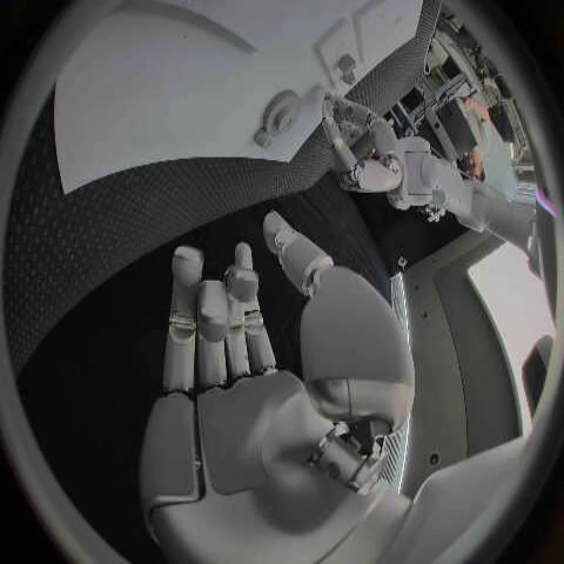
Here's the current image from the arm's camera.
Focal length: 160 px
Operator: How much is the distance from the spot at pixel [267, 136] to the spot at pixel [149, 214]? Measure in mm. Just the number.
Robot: 185
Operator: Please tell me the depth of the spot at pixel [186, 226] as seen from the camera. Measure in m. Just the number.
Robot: 0.254
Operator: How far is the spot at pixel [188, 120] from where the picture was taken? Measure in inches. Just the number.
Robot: 4.1
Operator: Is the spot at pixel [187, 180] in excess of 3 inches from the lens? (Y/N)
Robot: Y
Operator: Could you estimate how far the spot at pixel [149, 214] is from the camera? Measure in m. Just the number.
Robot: 0.161
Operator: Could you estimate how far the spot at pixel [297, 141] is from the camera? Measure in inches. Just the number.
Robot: 11.4
